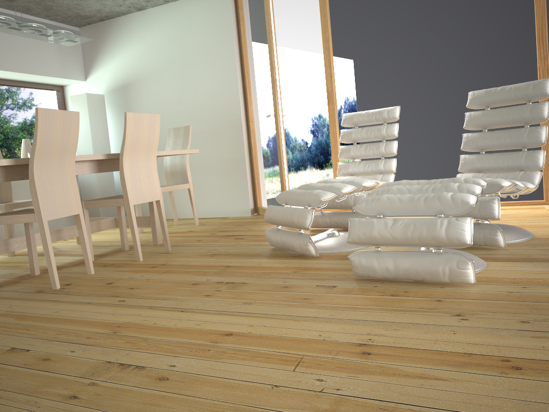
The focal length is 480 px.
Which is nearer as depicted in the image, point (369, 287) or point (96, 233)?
point (369, 287)

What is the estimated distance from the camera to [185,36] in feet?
17.4

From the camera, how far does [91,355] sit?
1662 millimetres

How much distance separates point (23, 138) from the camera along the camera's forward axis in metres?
5.67

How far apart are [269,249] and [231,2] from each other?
302cm

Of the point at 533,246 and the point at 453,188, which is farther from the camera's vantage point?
the point at 533,246

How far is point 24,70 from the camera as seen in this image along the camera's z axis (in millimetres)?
5235

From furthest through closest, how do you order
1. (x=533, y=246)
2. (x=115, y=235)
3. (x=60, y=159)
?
(x=115, y=235) → (x=60, y=159) → (x=533, y=246)

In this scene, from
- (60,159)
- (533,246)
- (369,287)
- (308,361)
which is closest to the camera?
(308,361)

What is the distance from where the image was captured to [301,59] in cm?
2702

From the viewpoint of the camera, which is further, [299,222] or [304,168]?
[304,168]

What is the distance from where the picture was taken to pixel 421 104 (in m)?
4.46

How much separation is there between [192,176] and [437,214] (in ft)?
12.2

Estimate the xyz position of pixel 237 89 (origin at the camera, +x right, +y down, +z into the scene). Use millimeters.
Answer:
(-400, -1093, 5103)

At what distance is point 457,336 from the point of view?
5.07 ft

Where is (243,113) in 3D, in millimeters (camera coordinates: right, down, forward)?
(-340, -848, 5150)

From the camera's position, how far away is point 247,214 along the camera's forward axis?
5.22 meters

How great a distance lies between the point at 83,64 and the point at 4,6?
1.14 m

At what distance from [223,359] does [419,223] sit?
106 cm

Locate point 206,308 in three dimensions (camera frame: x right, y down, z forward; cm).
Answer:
(-30, 51, 208)

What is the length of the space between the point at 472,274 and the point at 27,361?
1.76m

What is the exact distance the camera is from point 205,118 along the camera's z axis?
5.32 metres

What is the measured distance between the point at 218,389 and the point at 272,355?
0.24m
